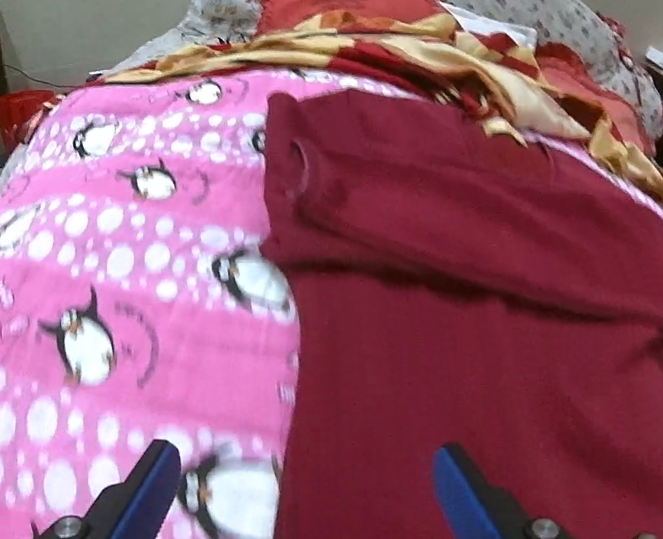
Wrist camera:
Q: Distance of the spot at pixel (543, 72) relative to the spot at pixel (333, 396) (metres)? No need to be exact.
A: ~0.98m
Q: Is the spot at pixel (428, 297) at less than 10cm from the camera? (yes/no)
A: No
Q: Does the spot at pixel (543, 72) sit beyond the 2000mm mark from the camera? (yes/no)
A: No
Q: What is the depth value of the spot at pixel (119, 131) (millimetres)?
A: That's 322mm.
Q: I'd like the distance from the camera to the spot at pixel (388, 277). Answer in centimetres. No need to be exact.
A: Depth: 24cm.
